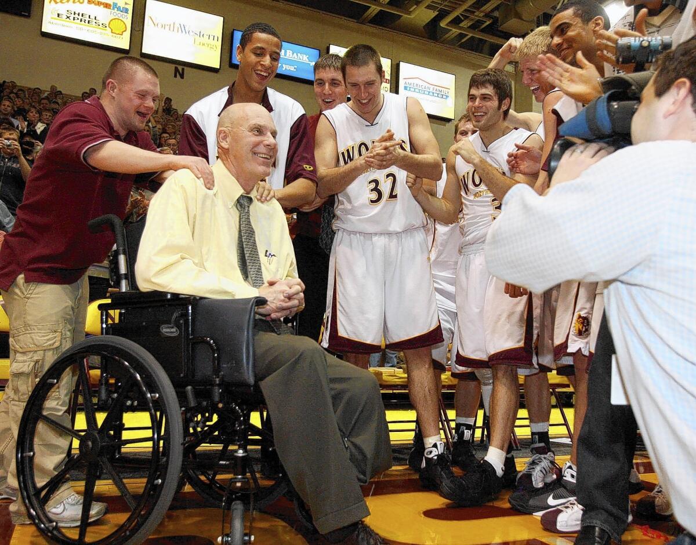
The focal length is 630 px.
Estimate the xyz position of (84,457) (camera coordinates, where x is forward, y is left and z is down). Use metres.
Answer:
(1.94, 0.80, 0.57)

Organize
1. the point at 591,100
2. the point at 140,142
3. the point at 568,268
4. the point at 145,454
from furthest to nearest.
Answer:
the point at 145,454 > the point at 140,142 > the point at 591,100 > the point at 568,268

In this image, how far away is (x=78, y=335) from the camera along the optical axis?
2.66 m

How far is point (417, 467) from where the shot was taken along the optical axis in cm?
337

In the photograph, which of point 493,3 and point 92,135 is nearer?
point 92,135

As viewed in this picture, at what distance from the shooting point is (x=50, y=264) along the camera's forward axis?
2414 mm

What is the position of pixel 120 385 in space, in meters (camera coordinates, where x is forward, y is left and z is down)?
(2.11, 0.76, 0.38)

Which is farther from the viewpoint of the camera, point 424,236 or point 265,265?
point 424,236

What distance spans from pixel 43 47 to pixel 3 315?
863 centimetres

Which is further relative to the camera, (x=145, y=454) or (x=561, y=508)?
(x=145, y=454)

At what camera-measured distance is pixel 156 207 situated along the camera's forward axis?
222 centimetres

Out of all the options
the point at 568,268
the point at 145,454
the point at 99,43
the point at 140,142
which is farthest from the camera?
the point at 99,43

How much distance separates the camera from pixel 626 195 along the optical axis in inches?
38.7

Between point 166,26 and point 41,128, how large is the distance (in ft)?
13.7

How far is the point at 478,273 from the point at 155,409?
1.86 m

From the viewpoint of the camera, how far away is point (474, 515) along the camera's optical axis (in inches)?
102

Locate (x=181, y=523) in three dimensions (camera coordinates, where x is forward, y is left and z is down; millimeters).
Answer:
(2338, 614, 924)

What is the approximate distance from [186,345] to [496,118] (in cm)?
225

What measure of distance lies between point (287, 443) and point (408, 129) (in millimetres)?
2111

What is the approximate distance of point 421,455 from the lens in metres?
3.39

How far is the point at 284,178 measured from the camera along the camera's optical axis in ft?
11.0

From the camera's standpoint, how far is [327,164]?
134 inches

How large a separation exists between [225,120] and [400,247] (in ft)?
3.68
